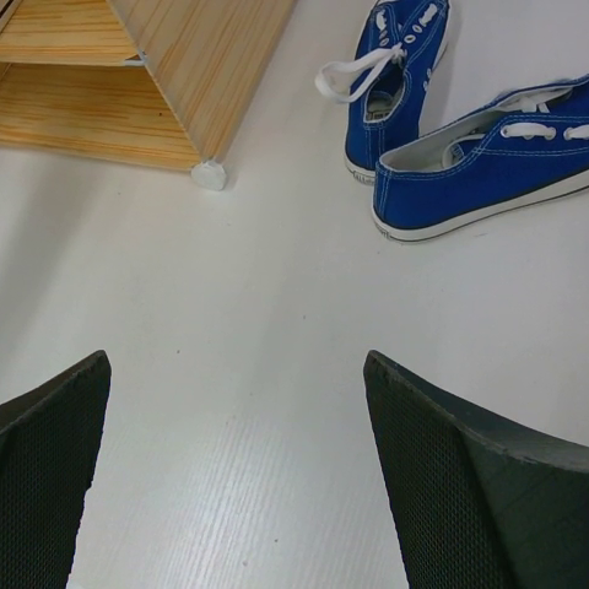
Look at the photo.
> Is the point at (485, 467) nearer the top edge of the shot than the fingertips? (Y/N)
N.
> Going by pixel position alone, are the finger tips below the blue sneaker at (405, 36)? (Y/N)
Y.
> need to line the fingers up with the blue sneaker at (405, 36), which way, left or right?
Right, judging by the image.
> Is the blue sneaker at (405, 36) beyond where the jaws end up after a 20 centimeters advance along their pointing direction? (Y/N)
Y.
